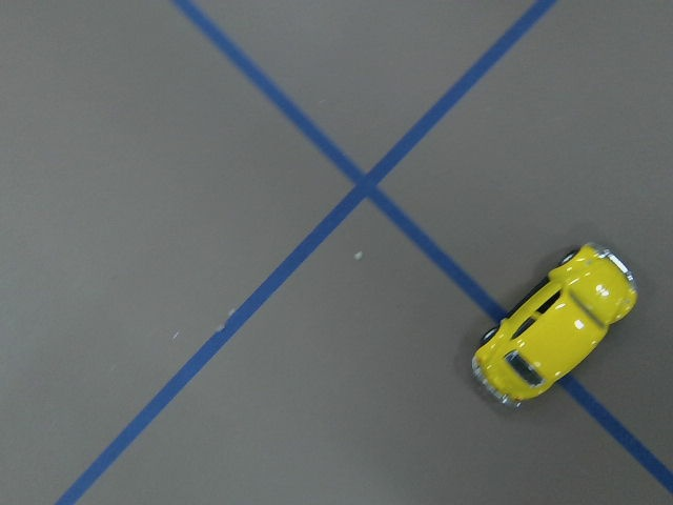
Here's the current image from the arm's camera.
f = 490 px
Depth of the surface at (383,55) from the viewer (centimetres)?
The z-distance from the camera to the surface at (383,55) is 33.1 cm.
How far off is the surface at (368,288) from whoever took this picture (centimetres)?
Measured from the camera, the surface at (368,288) is 33.2 cm away.
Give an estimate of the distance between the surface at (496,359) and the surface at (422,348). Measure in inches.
As the crow flies, the surface at (496,359) to the surface at (422,348) is 1.9 in.
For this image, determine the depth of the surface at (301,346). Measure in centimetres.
Looking through the camera, the surface at (301,346) is about 33.5 cm away.
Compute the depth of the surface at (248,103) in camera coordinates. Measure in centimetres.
The surface at (248,103) sits 33.5 cm from the camera.
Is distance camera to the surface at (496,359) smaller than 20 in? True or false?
true
